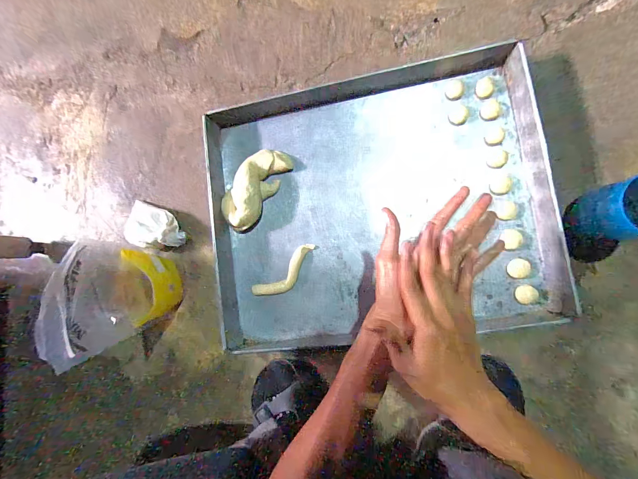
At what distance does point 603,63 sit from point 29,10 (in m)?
1.049

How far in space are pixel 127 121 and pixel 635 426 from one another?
974 mm

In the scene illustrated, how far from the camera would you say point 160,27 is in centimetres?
57.5

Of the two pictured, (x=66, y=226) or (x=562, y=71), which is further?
(x=66, y=226)

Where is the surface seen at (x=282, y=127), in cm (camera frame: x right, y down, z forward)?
(-6.6, -19.9, 54.2)

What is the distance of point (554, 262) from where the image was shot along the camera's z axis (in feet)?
1.493

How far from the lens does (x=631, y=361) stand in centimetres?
44.1

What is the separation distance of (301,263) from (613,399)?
1.653 feet

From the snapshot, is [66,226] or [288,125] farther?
[66,226]

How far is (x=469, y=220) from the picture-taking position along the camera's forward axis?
34.4 cm

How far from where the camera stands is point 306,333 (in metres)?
0.525

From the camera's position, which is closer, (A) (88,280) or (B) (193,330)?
(A) (88,280)

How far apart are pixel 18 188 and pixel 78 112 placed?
0.662ft

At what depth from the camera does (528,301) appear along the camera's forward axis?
1.535 ft

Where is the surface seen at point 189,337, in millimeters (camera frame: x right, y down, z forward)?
(-241, 182, 566)

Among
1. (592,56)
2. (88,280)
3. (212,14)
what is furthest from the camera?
(212,14)

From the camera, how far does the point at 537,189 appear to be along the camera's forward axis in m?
0.456

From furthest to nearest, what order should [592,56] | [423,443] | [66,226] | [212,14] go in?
1. [66,226]
2. [212,14]
3. [592,56]
4. [423,443]

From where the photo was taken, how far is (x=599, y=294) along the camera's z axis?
17.57 inches

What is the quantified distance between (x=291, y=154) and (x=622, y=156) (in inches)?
20.28

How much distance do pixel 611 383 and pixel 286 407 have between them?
19.09 inches

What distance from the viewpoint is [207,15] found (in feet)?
1.842

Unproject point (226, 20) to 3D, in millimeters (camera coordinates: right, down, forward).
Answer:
(-170, -402, 557)
